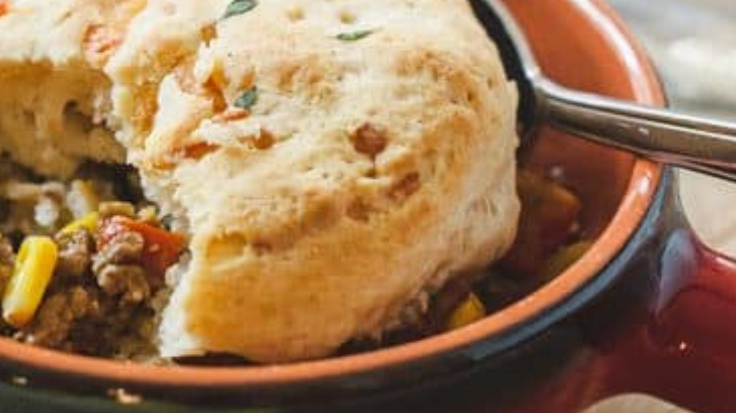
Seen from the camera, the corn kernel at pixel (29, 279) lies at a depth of 389 mm.
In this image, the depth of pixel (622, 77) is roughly 425 mm.
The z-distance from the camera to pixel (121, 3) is 413 mm.
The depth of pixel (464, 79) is 397 mm.
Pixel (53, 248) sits 393 mm from the camera.
